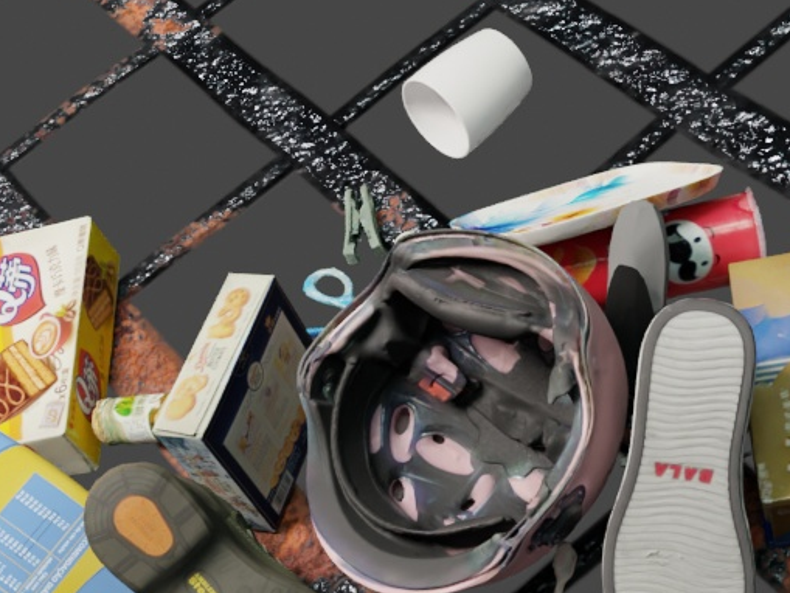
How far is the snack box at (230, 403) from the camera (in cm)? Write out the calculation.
Opposite edges: (257, 274), (257, 530)
True span ≈ 19.2 cm
Span in pixels = 530 − 274 = 256 px
Focal length ≈ 1420 px
Depth = focal length × true span / span in pixels = 1420 × 19.2 / 256 = 106.5 cm
